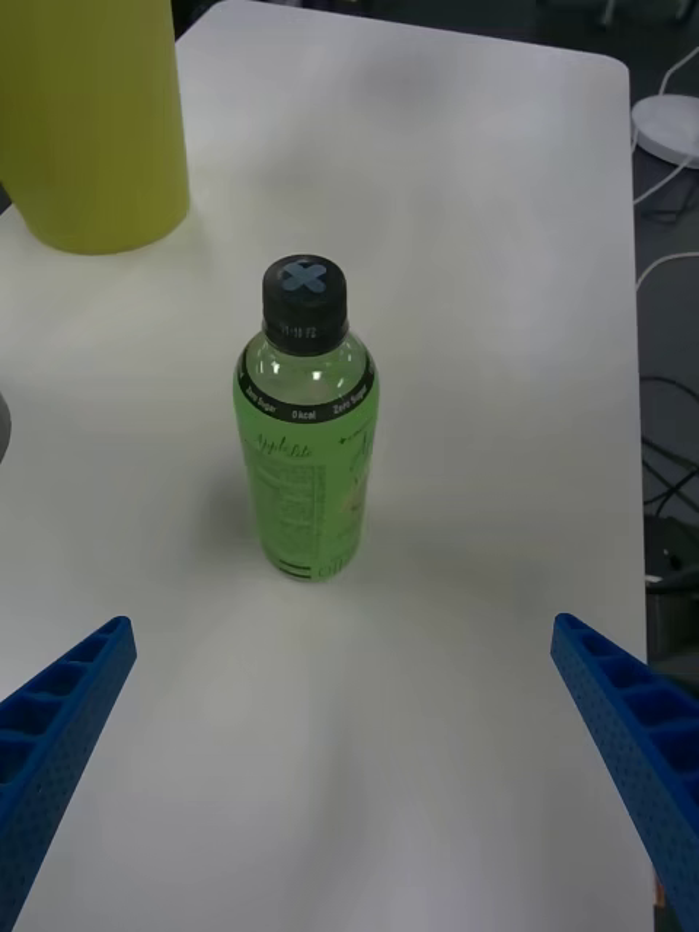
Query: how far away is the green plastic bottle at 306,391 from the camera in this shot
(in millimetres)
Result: 219
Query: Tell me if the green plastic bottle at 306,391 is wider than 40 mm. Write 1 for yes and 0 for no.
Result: 1
